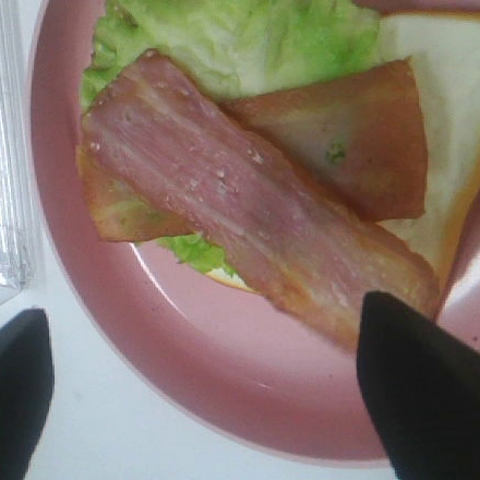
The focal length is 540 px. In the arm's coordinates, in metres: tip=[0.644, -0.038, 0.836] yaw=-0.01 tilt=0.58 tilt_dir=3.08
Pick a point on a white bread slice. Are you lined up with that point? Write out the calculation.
White bread slice: pixel (456, 78)
Where the gripper would land: (299, 245)
Error right in the image: about 0.034 m
Error up in the image: about 0.052 m
Image right, in the arm's axes = (cos(yaw), sin(yaw)) = (cos(-0.01), sin(-0.01)) = (1.000, -0.010)
Image up, in the arm's axes = (-sin(yaw), cos(yaw)) = (0.010, 1.000)
Move = error right * image right + error up * image up = 0.034 * (1.000, -0.010) + 0.052 * (0.010, 1.000) = (0.035, 0.052) m
New position = tip + move = (0.644, -0.038) + (0.035, 0.052) = (0.679, 0.014) m
Distance to move = sqrt(0.035^2 + 0.052^2) = 0.063 m
Lined up (within 0.02 m)? 0.063 >= 0.02, so no
